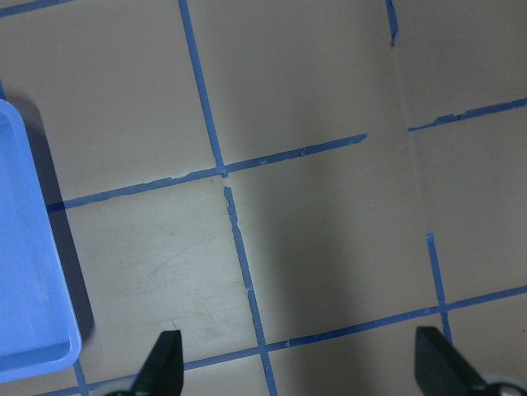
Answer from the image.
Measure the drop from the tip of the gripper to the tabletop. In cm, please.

32.3

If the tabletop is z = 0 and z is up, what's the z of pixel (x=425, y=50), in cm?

0.0

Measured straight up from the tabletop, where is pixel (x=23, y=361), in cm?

2.0

